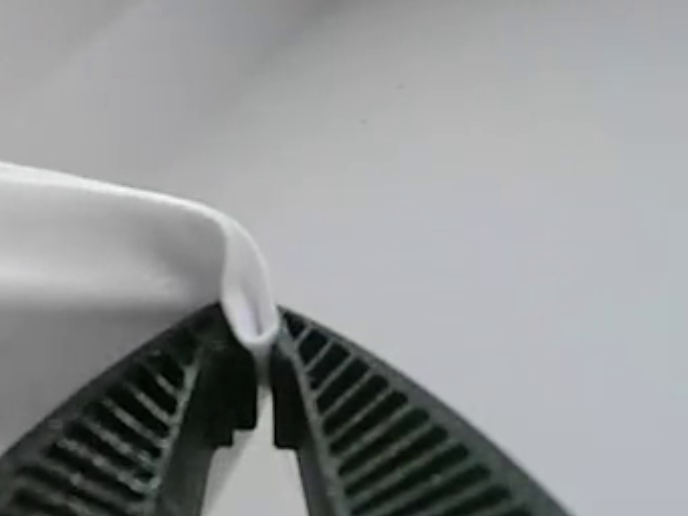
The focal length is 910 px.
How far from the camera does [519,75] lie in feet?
3.755

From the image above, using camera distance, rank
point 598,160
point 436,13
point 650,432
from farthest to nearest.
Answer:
point 436,13
point 598,160
point 650,432

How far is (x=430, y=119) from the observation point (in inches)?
47.86

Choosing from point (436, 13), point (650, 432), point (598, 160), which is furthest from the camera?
point (436, 13)

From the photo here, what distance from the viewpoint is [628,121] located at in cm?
93.9

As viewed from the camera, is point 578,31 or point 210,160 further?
point 210,160

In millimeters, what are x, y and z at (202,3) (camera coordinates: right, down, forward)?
(-303, -547, 1918)

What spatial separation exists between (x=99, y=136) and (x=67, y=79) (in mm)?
139

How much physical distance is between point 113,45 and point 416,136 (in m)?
0.943

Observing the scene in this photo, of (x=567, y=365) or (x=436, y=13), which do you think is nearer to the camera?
(x=567, y=365)

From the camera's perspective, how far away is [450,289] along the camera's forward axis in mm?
940

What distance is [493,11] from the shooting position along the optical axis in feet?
4.345

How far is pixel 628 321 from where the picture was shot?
2.500 ft

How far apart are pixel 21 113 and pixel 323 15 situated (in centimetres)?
66.2

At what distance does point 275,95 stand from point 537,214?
2.798 ft

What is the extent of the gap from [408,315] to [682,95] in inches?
13.89

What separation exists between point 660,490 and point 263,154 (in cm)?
99.9

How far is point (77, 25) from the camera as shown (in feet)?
6.295

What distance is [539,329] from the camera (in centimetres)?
82.2

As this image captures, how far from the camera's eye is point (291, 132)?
59.24 inches

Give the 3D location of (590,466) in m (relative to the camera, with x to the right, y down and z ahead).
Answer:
(0.179, 0.151, 0.694)

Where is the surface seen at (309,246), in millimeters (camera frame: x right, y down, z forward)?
(-45, -14, 1192)

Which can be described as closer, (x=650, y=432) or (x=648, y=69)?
(x=650, y=432)
